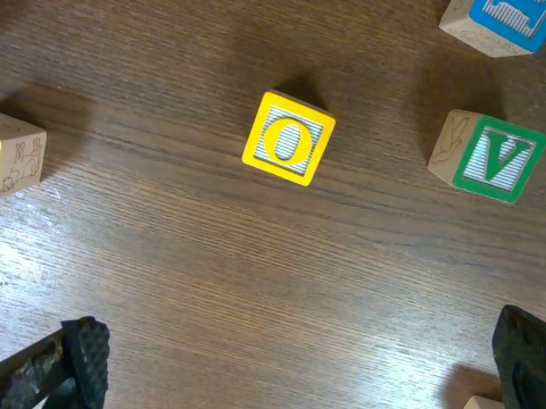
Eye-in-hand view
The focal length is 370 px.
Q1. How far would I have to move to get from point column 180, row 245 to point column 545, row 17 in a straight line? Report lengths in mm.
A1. 188 millimetres.

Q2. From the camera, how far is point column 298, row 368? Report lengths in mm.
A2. 223 millimetres.

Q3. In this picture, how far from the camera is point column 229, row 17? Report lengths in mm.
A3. 164 millimetres.

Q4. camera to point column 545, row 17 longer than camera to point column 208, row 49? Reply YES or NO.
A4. NO.

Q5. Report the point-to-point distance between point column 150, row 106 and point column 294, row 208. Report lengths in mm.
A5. 86 millimetres.

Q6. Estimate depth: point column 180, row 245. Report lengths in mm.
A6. 202 millimetres.

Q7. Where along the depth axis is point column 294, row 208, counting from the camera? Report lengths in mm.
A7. 190 millimetres.

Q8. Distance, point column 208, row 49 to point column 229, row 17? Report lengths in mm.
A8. 16 millimetres.

